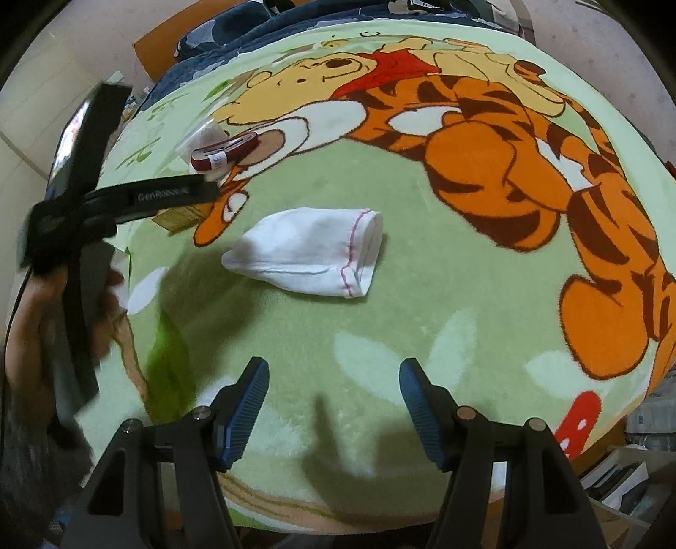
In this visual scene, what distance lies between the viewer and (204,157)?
28.9 cm

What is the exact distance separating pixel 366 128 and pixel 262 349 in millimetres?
282

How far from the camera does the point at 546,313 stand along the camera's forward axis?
0.160 meters

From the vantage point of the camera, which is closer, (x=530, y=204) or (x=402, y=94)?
(x=530, y=204)

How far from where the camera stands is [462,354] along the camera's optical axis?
170mm

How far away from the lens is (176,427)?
67 millimetres

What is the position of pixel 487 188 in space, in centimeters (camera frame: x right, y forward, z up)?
(15.6, 21.4, 10.4)

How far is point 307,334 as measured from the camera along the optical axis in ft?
0.670

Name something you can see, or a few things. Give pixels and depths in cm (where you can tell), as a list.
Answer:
- orange box (180,217): 28.7 cm
- packet (207,135): 31.0 cm
- folded white cloth (312,251): 19.5 cm
- dark blue quilt (262,25)

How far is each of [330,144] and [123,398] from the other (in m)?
0.409

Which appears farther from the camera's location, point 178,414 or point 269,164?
point 269,164

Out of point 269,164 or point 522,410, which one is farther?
point 269,164

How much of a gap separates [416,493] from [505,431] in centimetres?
12.7

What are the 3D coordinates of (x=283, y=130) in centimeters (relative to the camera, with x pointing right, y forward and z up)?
(-7.0, 31.8, 23.2)

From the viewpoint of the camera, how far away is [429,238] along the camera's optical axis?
211mm

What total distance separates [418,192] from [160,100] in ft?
3.636

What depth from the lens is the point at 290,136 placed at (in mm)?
308

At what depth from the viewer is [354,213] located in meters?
0.183
